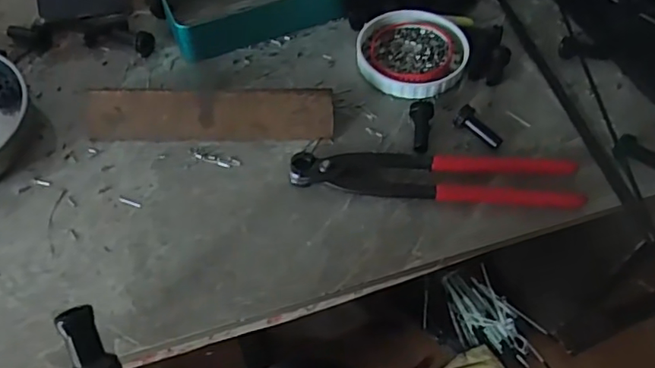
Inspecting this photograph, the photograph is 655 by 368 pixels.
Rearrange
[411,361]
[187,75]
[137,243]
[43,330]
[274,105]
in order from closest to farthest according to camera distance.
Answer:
[43,330] → [137,243] → [274,105] → [187,75] → [411,361]

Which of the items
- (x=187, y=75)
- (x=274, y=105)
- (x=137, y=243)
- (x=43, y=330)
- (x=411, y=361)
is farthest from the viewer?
(x=411, y=361)

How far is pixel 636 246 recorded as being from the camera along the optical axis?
745mm

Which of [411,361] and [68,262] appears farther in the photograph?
[411,361]

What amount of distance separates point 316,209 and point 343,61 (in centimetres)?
15.1

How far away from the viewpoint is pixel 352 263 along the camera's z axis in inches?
14.28

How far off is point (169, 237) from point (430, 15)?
11.31 inches

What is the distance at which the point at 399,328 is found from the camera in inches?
44.10

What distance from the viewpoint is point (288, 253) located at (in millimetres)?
369

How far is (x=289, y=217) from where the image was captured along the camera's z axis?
1.259 feet

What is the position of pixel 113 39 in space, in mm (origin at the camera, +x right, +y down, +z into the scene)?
(-186, -126, 489)

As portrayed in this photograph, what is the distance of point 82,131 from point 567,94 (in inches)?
15.10

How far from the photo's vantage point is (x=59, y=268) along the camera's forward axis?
362 mm

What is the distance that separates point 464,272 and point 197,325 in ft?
2.977

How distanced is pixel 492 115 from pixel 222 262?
9.30 inches

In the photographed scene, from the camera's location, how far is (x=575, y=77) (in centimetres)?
45.8

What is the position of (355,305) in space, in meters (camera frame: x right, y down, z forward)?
(0.056, 0.245, 1.127)

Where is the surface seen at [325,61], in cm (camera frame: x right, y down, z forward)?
(-0.2, -10.3, 47.5)

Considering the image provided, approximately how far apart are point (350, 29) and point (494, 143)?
0.549 ft

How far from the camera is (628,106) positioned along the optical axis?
444 mm

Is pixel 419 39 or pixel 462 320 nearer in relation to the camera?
pixel 419 39

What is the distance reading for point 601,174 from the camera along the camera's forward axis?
1.321 feet
